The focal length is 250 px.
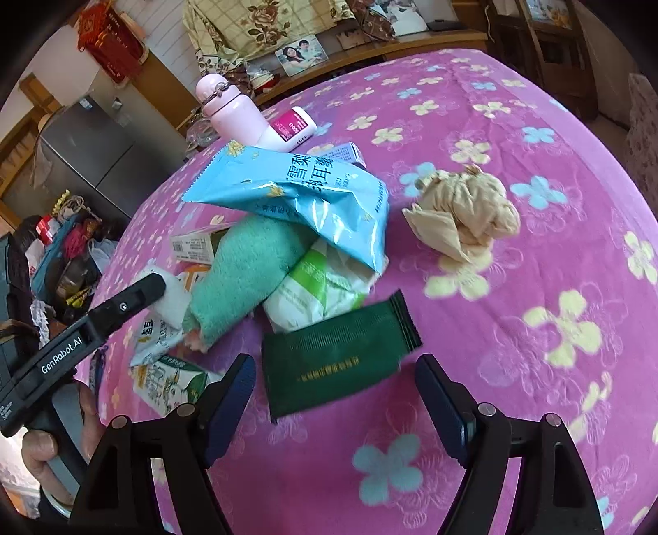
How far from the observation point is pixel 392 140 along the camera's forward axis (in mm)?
221

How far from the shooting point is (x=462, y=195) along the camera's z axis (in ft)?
0.355

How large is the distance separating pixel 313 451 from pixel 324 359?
0.059 metres

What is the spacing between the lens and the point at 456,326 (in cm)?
12.1

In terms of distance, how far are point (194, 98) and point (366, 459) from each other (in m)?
2.082

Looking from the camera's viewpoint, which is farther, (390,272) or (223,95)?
(223,95)

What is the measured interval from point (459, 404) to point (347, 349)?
0.056 meters

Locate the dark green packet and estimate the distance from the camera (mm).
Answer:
(339,362), 112 mm

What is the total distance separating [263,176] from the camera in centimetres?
13.7

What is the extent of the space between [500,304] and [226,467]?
205 mm

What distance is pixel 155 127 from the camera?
1379 mm

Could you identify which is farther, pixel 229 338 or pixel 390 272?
pixel 229 338

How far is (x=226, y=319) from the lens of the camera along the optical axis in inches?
5.21

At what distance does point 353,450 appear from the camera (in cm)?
11.4

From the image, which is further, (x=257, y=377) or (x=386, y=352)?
(x=257, y=377)

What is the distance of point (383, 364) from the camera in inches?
4.23

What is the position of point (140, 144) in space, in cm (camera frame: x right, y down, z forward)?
(-150.1, -115.8, 130.4)

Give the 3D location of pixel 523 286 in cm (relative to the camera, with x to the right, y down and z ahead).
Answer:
(10.5, -0.3, 11.0)
